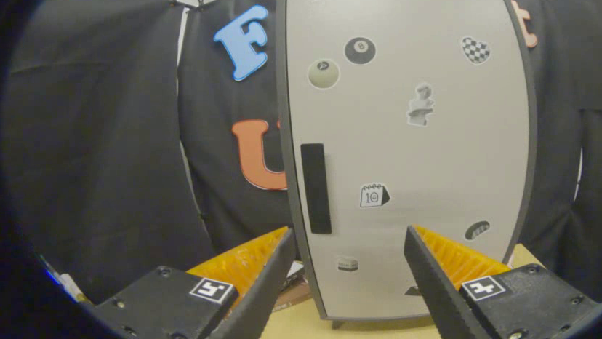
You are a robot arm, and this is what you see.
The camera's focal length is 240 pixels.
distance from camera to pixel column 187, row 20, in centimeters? Around 99.5 cm
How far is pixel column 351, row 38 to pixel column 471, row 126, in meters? Around 0.224 m
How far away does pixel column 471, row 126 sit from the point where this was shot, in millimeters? Around 262 mm
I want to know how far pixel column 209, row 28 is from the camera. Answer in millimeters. Around 955 mm
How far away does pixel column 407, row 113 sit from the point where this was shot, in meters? Around 0.287 m
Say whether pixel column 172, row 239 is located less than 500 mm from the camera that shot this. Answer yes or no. No
